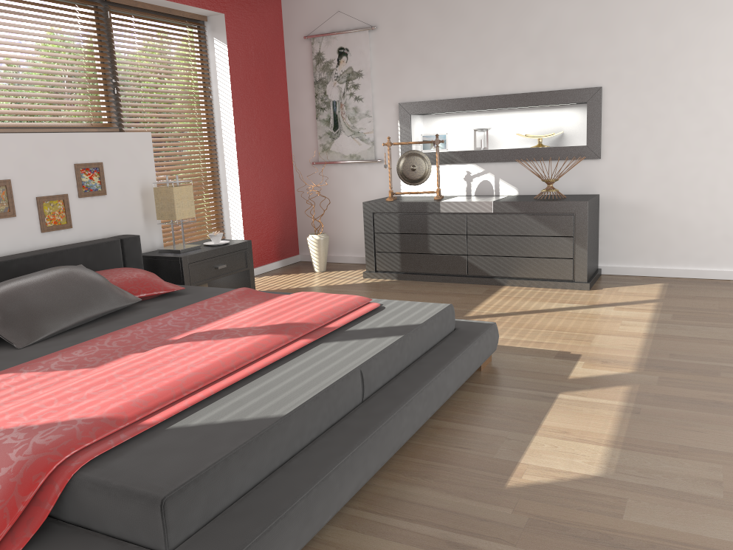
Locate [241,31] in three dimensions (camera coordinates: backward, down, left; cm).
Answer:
(-528, -197, 101)

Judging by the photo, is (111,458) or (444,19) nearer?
(111,458)

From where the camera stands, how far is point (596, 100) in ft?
15.4

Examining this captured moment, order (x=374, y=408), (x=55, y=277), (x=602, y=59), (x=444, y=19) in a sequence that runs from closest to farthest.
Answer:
(x=374, y=408), (x=55, y=277), (x=602, y=59), (x=444, y=19)

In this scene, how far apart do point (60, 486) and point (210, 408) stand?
473mm

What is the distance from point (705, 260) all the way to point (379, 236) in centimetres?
236

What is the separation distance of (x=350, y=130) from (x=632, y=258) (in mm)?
2522

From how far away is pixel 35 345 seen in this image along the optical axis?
106 inches

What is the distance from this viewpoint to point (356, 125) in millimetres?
5626

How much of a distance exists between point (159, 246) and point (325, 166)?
191cm

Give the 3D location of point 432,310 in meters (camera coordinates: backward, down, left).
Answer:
(-2.91, 0.16, -0.29)

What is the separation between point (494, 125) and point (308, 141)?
167 centimetres

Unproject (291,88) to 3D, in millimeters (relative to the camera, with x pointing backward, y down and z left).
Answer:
(-5869, -1676, 676)

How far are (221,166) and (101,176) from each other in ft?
4.87

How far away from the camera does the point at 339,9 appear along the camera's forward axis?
18.1 ft

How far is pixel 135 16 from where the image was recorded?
4.55 meters

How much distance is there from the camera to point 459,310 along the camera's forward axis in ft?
13.4

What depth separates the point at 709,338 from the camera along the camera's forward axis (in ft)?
10.8

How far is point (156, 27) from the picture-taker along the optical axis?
4797mm

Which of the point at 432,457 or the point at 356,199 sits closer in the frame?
the point at 432,457

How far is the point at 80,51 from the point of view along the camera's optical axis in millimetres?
4174

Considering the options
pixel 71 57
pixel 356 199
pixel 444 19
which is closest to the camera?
pixel 71 57

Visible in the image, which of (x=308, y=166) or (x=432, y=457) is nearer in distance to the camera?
(x=432, y=457)
